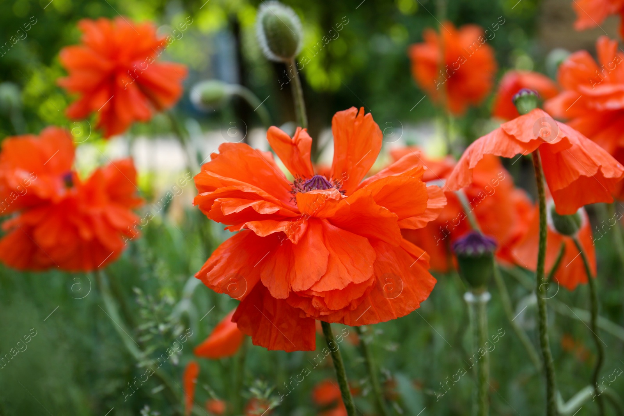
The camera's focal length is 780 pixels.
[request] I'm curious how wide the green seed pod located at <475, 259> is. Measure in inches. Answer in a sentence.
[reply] In reality, the green seed pod located at <475, 259> is 0.6 inches wide.
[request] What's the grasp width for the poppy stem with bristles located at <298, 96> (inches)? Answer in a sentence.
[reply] Edge to edge, the poppy stem with bristles located at <298, 96> spans 0.2 inches.
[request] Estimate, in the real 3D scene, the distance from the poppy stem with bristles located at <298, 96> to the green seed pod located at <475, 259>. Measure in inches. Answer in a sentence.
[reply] The green seed pod located at <475, 259> lies at a distance from the poppy stem with bristles located at <298, 96> of about 4.2 inches.
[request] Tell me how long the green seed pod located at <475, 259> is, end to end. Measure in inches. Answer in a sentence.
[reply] Physically, the green seed pod located at <475, 259> is about 1.0 inches in length.
